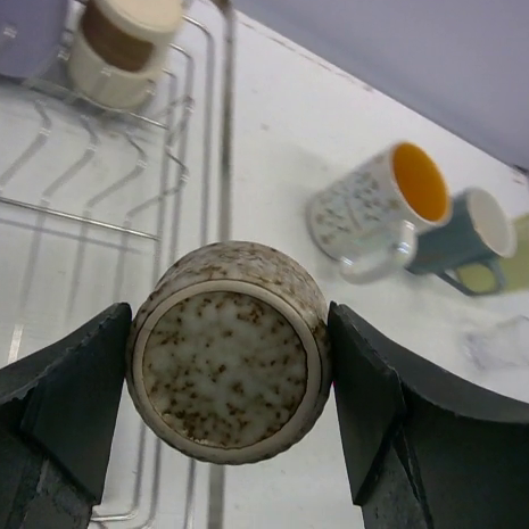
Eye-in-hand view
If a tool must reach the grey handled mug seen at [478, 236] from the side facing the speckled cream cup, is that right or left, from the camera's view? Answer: Left.
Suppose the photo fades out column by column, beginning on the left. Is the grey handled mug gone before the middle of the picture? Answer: No.
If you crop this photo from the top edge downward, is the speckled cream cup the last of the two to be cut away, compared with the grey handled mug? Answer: Yes.
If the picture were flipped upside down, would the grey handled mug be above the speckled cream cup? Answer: No.
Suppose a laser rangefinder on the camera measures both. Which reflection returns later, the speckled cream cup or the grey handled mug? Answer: The grey handled mug.
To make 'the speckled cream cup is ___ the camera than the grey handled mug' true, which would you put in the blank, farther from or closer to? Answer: Closer to.
